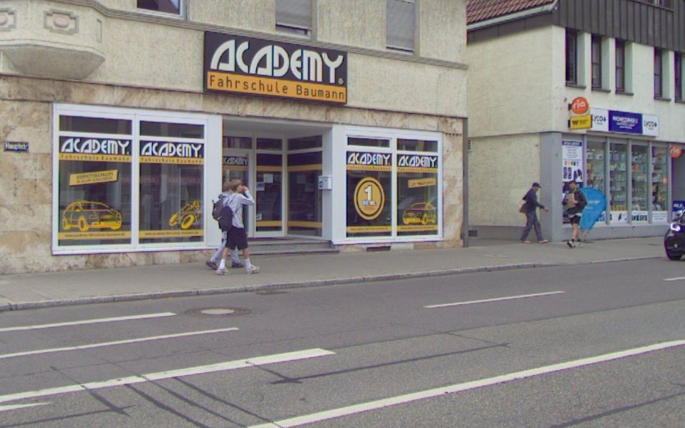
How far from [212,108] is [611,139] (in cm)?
1735

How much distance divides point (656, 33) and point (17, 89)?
22.6 m

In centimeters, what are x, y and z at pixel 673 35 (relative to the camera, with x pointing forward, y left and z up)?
(2747, -1152, 616)

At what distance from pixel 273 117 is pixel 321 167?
191 cm

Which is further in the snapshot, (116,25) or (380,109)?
(380,109)

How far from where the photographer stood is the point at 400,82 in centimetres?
1841

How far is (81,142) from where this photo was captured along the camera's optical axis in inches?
503

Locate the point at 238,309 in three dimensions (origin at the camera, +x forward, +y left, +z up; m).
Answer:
(8.85, 1.31, -1.16)

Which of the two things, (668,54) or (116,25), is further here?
(668,54)

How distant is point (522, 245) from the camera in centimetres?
1939

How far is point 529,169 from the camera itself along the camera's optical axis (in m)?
23.1

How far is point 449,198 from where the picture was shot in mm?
19624

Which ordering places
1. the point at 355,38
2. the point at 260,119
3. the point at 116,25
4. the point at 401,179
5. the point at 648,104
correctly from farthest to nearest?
the point at 648,104, the point at 401,179, the point at 355,38, the point at 260,119, the point at 116,25

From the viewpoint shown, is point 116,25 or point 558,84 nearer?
point 116,25

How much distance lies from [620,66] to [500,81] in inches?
182

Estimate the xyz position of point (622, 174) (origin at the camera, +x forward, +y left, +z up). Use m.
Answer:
(25.60, -9.11, 1.30)

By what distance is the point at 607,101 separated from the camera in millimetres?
24672

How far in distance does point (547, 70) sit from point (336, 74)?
8564mm

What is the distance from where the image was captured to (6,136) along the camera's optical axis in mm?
11795

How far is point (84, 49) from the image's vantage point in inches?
486

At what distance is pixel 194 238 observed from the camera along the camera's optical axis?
14.5 meters

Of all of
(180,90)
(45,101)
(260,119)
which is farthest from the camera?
(260,119)

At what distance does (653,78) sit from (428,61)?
11.7 m
